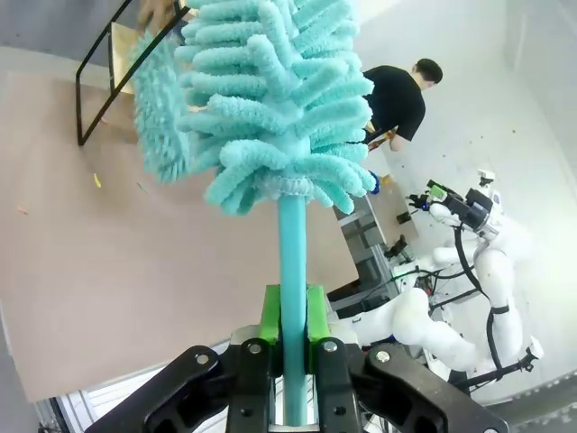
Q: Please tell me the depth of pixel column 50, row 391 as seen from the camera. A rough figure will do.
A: Pixel column 50, row 391 appears at a camera distance of 1 foot.
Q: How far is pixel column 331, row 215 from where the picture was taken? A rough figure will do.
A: Seen from the camera, pixel column 331, row 215 lies at a depth of 4 feet.
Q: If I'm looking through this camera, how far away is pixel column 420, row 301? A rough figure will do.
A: Pixel column 420, row 301 lies at roughly 3 feet from the camera.
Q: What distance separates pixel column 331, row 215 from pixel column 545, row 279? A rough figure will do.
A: Measured in 3D, the distance from pixel column 331, row 215 to pixel column 545, row 279 is 10 feet.
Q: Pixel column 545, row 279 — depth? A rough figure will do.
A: Pixel column 545, row 279 is at a depth of 9 feet.
